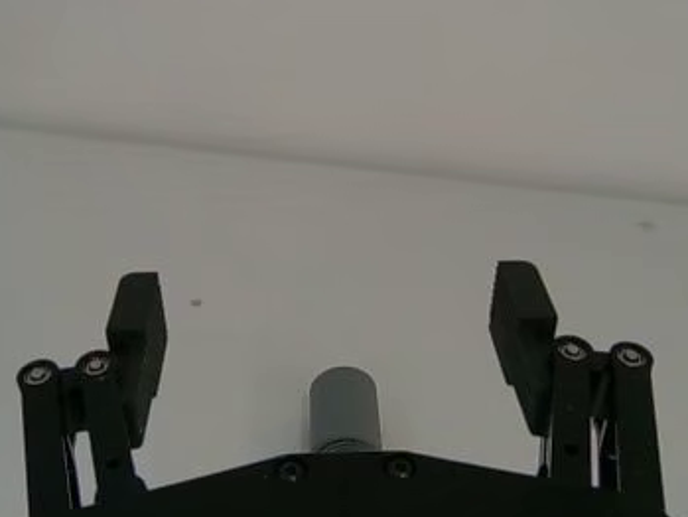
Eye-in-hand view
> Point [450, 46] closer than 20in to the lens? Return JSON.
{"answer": true}
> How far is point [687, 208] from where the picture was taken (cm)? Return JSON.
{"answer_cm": 47.1}
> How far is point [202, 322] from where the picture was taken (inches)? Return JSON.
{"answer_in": 14.3}
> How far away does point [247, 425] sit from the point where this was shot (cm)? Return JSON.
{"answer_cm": 31.8}
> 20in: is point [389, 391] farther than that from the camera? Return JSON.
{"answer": false}
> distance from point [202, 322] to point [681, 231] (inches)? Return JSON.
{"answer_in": 10.8}
